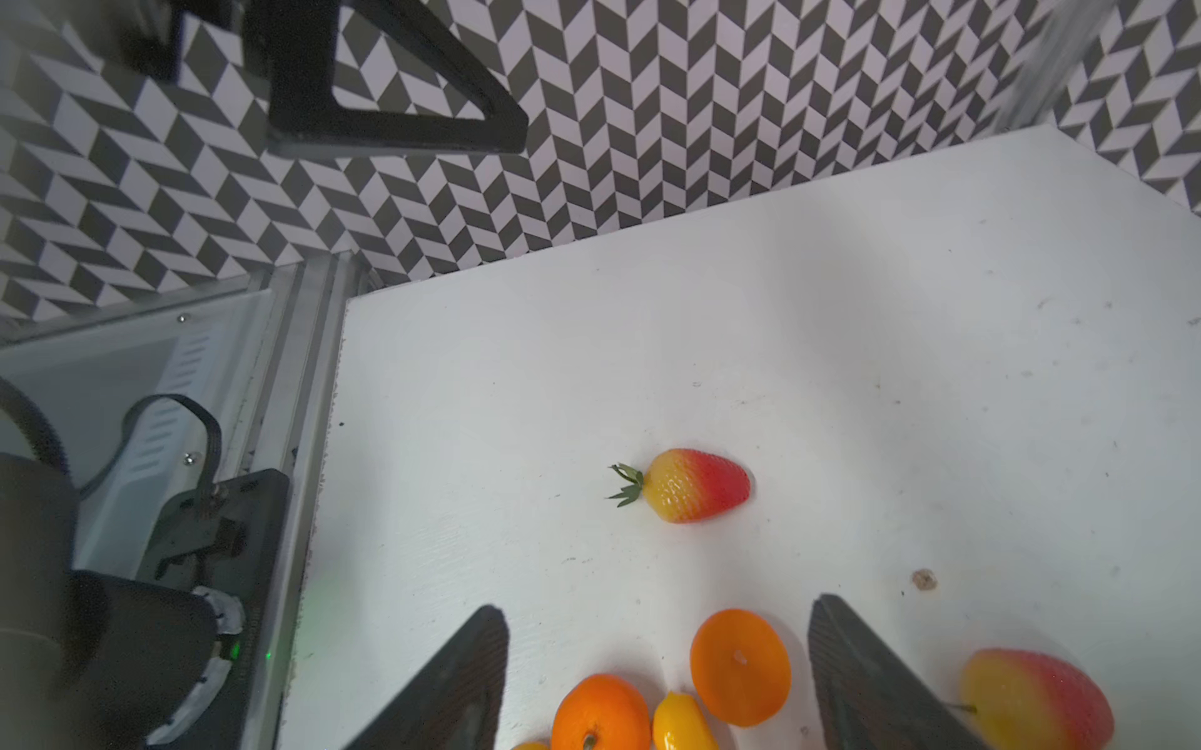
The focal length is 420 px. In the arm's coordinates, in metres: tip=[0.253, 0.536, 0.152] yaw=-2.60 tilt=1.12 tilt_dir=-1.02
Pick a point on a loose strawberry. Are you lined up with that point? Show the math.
Loose strawberry: at (694, 485)
Spot straight below the gripper: (630, 679)
Gap right in the picture ≈ 0.038 m
Gap up in the picture ≈ 0.083 m
Picture right, in the arm's axes = (cos(yaw), sin(yaw)) = (cos(-2.60), sin(-2.60)) = (-0.857, -0.516)
Picture up, in the arm's axes = (-sin(yaw), cos(yaw)) = (0.516, -0.857)
Move = gap right × picture right + gap up × picture up = 0.038 × (-0.857, -0.516) + 0.083 × (0.516, -0.857) = (0.010, -0.091) m
New position = tip + move = (0.253, 0.536) + (0.010, -0.091) = (0.263, 0.445) m
Distance to move = √(0.010² + (-0.091)²) = 0.092 m
Lined up (within 0.02 m)? 0.092 ≥ 0.02, so no
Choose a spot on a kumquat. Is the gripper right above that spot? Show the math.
Kumquat: at (681, 725)
Spot straight below the gripper: (630, 679)
Gap right in the picture ≈ 0.022 m
Gap up in the picture ≈ -0.016 m
Picture right, in the arm's axes = (cos(yaw), sin(yaw)) = (cos(-2.60), sin(-2.60)) = (-0.857, -0.516)
Picture up, in the arm's axes = (-sin(yaw), cos(yaw)) = (0.516, -0.857)
Move = gap right × picture right + gap up × picture up = 0.022 × (-0.857, -0.516) + (-0.016) × (0.516, -0.857) = (-0.027, 0.002) m
New position = tip + move = (0.253, 0.536) + (-0.027, 0.002) = (0.226, 0.538) m
Distance to move = √((-0.027)² + 0.002²) = 0.027 m
Lined up (within 0.02 m)? 0.027 ≥ 0.02, so no
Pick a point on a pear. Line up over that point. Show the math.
Pear: at (1035, 699)
Spot straight below the gripper: (630, 679)
Gap right in the picture ≈ 0.166 m
Gap up in the picture ≈ -0.008 m
Picture right, in the arm's axes = (cos(yaw), sin(yaw)) = (cos(-2.60), sin(-2.60)) = (-0.857, -0.516)
Picture up, in the arm's axes = (-sin(yaw), cos(yaw)) = (0.516, -0.857)
Move = gap right × picture right + gap up × picture up = 0.166 × (-0.857, -0.516) + (-0.008) × (0.516, -0.857) = (-0.146, -0.079) m
New position = tip + move = (0.253, 0.536) + (-0.146, -0.079) = (0.107, 0.457) m
Distance to move = √((-0.146)² + (-0.079)²) = 0.166 m
Already lined up (within 0.02 m)? 0.166 ≥ 0.02, so no
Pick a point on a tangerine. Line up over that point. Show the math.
Tangerine: at (740, 667)
Spot straight below the gripper: (630, 679)
Gap right in the picture ≈ 0.050 m
Gap up in the picture ≈ 0.004 m
Picture right, in the arm's axes = (cos(yaw), sin(yaw)) = (cos(-2.60), sin(-2.60)) = (-0.857, -0.516)
Picture up, in the arm's axes = (-sin(yaw), cos(yaw)) = (0.516, -0.857)
Move = gap right × picture right + gap up × picture up = 0.050 × (-0.857, -0.516) + 0.004 × (0.516, -0.857) = (-0.041, -0.029) m
New position = tip + move = (0.253, 0.536) + (-0.041, -0.029) = (0.212, 0.507) m
Distance to move = √((-0.041)² + (-0.029)²) = 0.050 m
Already lined up (within 0.02 m)? 0.050 ≥ 0.02, so no
